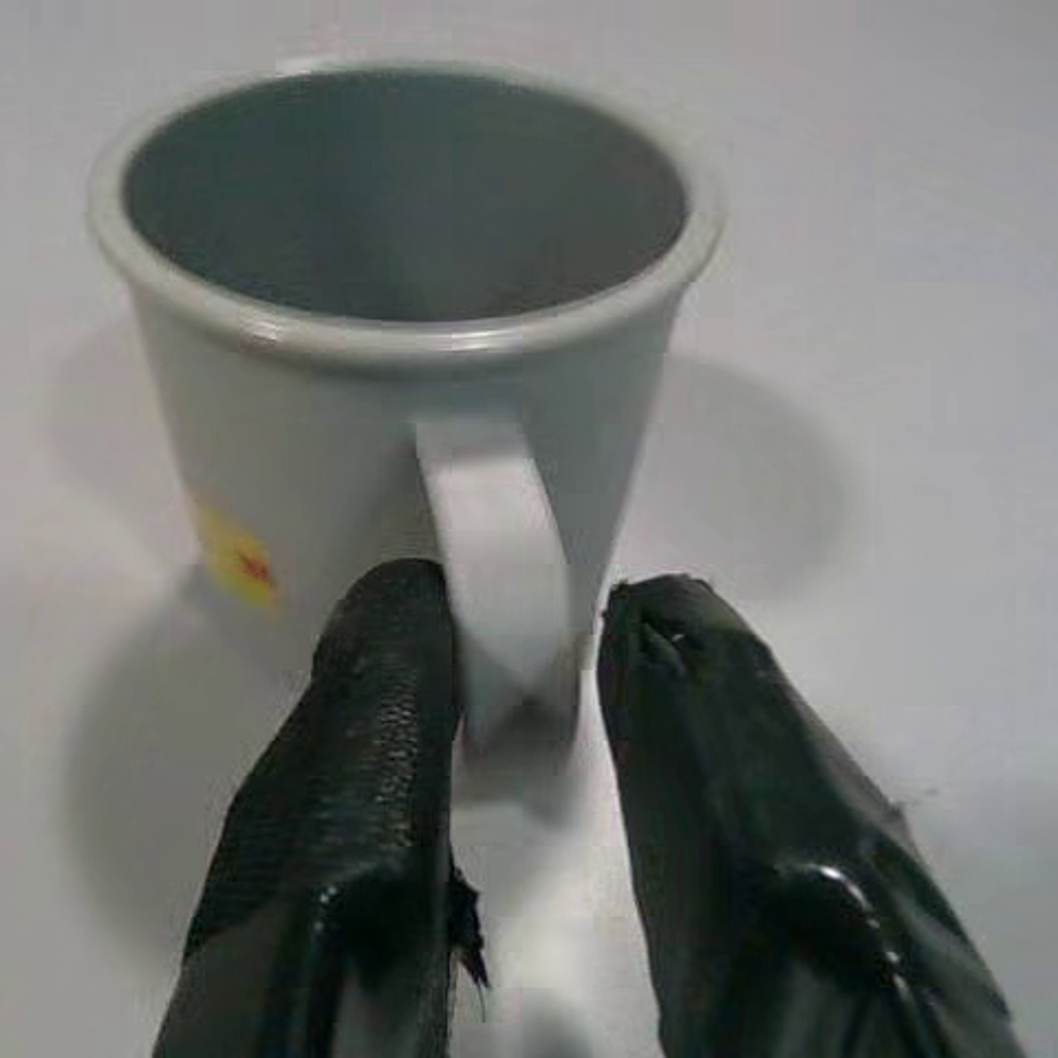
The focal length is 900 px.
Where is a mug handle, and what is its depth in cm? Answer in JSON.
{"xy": [492, 516], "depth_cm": 8.8}
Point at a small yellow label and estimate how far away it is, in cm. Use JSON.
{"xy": [239, 560], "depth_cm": 14.4}
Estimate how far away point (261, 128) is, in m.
0.141
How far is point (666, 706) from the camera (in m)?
0.073
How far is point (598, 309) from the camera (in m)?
0.104
